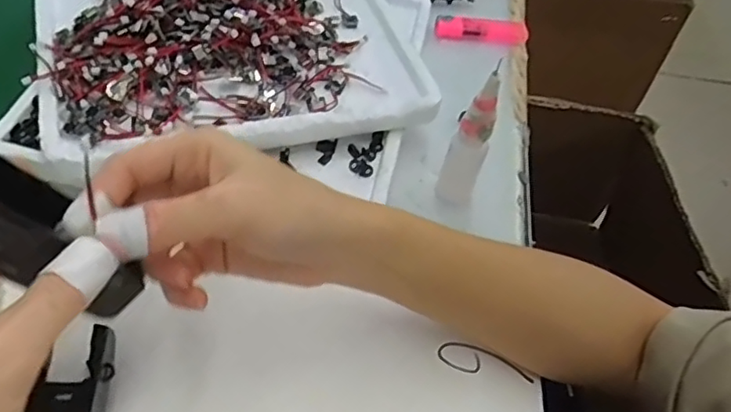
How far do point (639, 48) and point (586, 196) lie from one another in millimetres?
226

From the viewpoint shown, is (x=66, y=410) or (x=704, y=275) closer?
(x=66, y=410)

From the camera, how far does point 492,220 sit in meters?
0.413

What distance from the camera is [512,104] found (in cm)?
48.9

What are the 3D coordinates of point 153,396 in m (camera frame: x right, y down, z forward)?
(-0.106, 0.096, 0.296)

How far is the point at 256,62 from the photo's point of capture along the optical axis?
1.353 ft

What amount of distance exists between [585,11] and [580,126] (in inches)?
8.43

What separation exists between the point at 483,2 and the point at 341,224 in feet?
1.238

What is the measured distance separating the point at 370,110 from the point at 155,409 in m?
0.224

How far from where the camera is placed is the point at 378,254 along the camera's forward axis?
0.274 meters

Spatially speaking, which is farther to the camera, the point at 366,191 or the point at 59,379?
the point at 366,191

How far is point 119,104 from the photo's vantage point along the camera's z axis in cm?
37.3

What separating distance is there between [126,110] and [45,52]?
75mm

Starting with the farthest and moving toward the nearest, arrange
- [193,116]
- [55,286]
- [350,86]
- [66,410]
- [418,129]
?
[418,129], [350,86], [193,116], [66,410], [55,286]

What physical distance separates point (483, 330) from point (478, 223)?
0.117 m

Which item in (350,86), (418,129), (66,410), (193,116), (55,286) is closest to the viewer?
(55,286)

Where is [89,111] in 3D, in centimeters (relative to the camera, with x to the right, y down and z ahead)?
(-16.9, -5.8, 36.5)

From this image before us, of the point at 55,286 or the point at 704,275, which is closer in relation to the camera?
the point at 55,286

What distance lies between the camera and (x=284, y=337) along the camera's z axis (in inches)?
12.93

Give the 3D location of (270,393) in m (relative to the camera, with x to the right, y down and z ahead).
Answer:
(-0.050, 0.099, 0.312)

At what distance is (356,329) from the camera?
336 millimetres

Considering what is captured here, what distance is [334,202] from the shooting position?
0.265 m

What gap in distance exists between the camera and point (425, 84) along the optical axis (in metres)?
0.422
